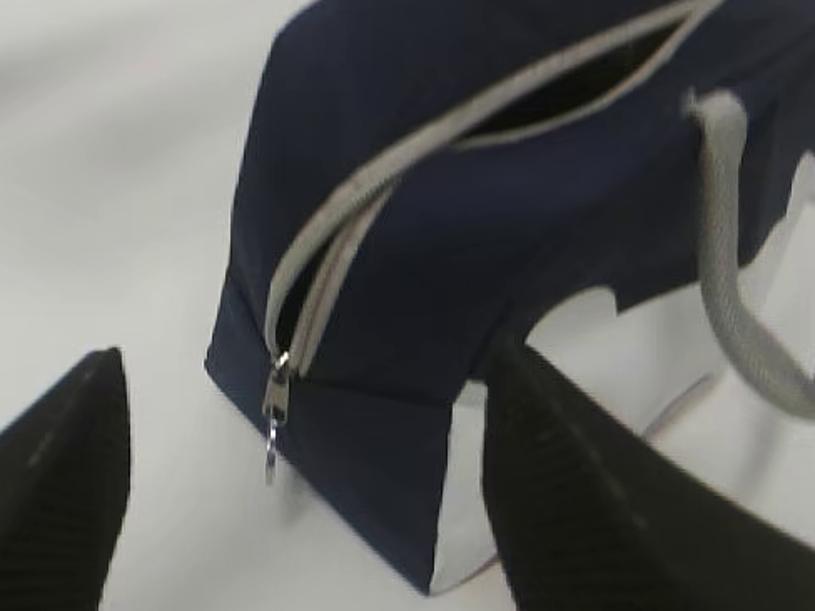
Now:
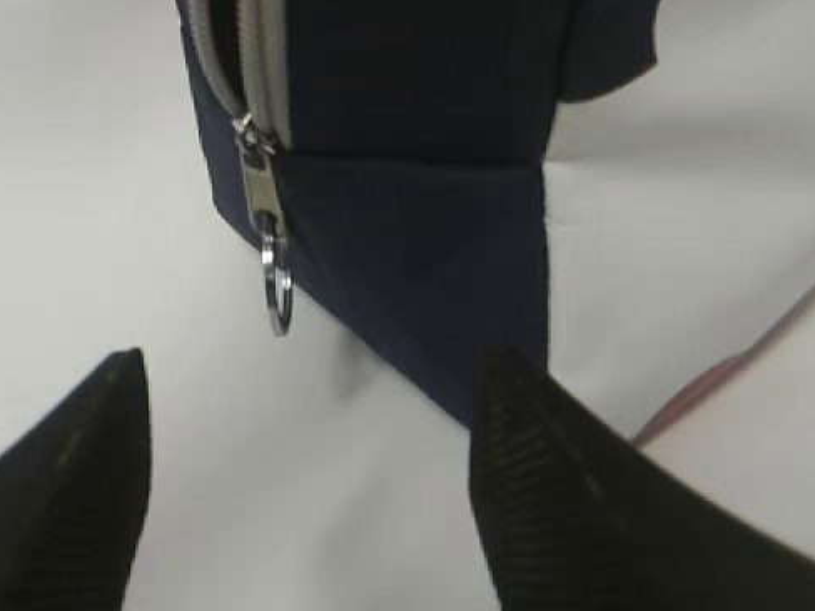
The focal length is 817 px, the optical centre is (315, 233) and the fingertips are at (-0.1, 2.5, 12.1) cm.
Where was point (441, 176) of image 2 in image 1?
[392, 405]
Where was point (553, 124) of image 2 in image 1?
[462, 388]
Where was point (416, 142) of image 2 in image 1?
[381, 386]
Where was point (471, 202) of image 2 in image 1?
[407, 421]
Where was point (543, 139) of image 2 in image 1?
[456, 394]
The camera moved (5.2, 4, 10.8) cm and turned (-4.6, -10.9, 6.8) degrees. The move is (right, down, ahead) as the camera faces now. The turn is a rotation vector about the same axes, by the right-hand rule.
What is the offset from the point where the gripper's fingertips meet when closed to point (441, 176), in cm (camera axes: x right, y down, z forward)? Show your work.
In image 1: (392, 405)
Lens distortion: small
Without the rotation = (392, 405) rotated by (4.6, 10.9, -6.8) degrees = (568, 323)
Parallax in y = 323 - 176 = 147 px
Pixels from centre = 323 - 233 = 90 px
Depth = (focal length * move down - pixels from centre * move ahead) / parallax = (817 * 4 - 90 * 10.8) / 147 = (3268 - 972) / 147 = 2296 / 147 = 15.6 cm
Right of the camera = (x - centre x) * depth / focal length = (441 - 315) * 15.6 / 817 = 2.4 cm
Down from the camera = (y - centre y) * depth / focal length = (176 - 233) * 15.6 / 817 = -1.1 cm
From the fingertips = (right, down, depth) - fingertips = (2.4, -1.1, 15.6) - (-0.1, 2.5, 12.1) = (2.5, -3.6, 3.5) cm
If I closed now, would that point be between the fingertips? no
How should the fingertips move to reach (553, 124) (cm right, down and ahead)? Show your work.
In image 1: (462, 388)
Lens distortion: small
Without the rotation = (462, 388) rotated by (4.6, 10.9, -6.8) degrees = (642, 299)
Parallax in y = 299 - 124 = 175 px
Pixels from centre = 299 - 233 = 66 px
Depth = (focal length * move down - pixels from centre * move ahead) / parallax = (817 * 4 - 66 * 10.8) / 175 = (3268 - 712.8) / 175 = 2555.2 / 175 = 14.6 cm
Right of the camera = (x - centre x) * depth / focal length = (553 - 315) * 14.6 / 817 = 4.3 cm
Down from the camera = (y - centre y) * depth / focal length = (124 - 233) * 14.6 / 817 = -1.9 cm
From the fingertips = (right, down, depth) - fingertips = (4.3, -1.9, 14.6) - (-0.1, 2.5, 12.1) = (4.4, -4.4, 2.5) cm
If I closed now, would that point be between the fingertips? no
